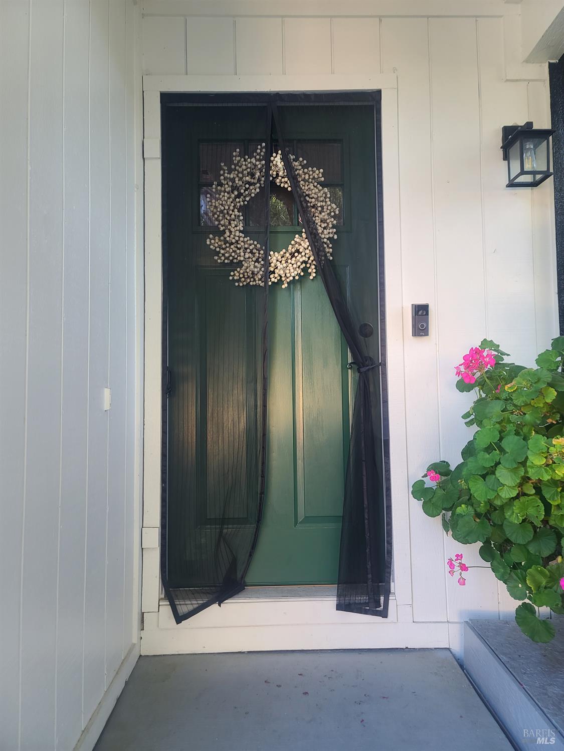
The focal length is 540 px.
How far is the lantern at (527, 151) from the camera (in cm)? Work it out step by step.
Edge pixels: (527, 122), (527, 187)
True size ≈ 25.8 cm
Apparent size = 187 - 122 = 65 px
Distance = focal length * true size / apparent size = 540 * 25.8 / 65 = 214.3 cm
